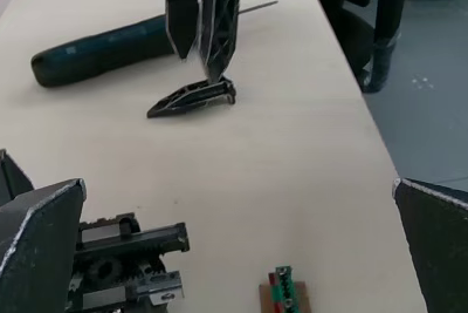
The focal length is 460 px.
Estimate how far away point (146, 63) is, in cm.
46.0
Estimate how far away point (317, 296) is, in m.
0.263
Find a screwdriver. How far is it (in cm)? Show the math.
Pixel: (105, 53)
Endpoints: (96, 36), (106, 71)
Apparent size = sqrt((106 - 96)^2 + (71 - 36)^2) = 36 px
True size ≈ 3.3 cm
Distance from the camera = focal length * true size / apparent size = 460 * 3.3 / 36 = 42.2 cm
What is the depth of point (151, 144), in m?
0.372
